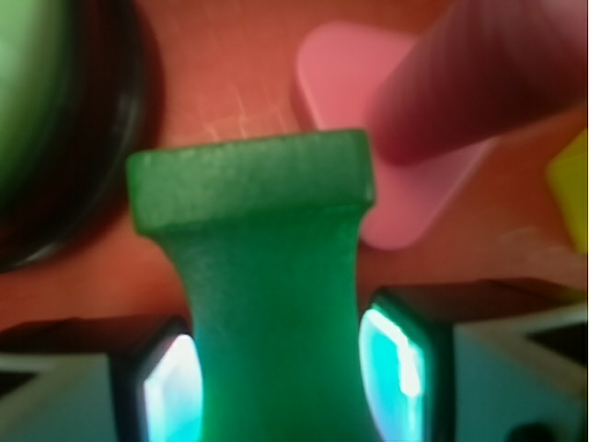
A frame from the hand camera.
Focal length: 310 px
What depth does the camera see the point at 220,134 at?
a) 0.046 meters
b) 0.084 meters

b

Find the distance between the point at 119,215 and the camera.
a) 0.354 meters
b) 0.041 meters
c) 0.172 meters
d) 0.084 meters

d

I want to know how far the point at 435,249 is from the camera.
a) 0.083 meters
b) 0.138 meters
c) 0.383 meters
d) 0.230 meters

a

Tell me the distance from the viewpoint to the point at 175,284.
a) 0.041 meters
b) 0.084 meters

b

For this image, determine the depth of the point at 495,263.
a) 0.083 meters
b) 0.050 meters
c) 0.031 meters

a

depth from camera for the point at 35,276
a) 0.085 meters
b) 0.124 meters

a

